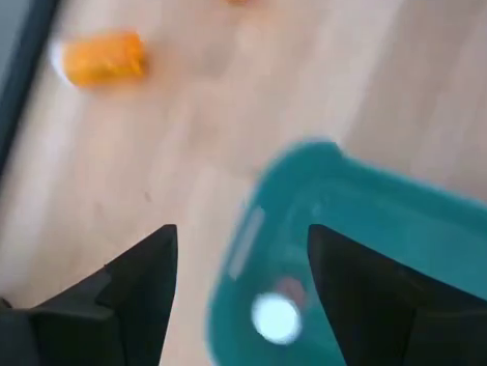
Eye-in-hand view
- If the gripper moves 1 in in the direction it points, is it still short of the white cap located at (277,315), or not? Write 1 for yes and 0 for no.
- 1
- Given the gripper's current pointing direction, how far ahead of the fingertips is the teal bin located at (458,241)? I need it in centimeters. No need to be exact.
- 9 cm or so.
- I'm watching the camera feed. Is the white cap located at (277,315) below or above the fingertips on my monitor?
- In the photo, the white cap located at (277,315) is below the fingertips.
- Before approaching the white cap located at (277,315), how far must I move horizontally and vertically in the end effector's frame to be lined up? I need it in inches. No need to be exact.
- The alignment correction needed for the white cap located at (277,315) in the tool frame is 1 in to the right and 3 in down.
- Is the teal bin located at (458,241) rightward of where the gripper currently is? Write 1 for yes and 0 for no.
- 1
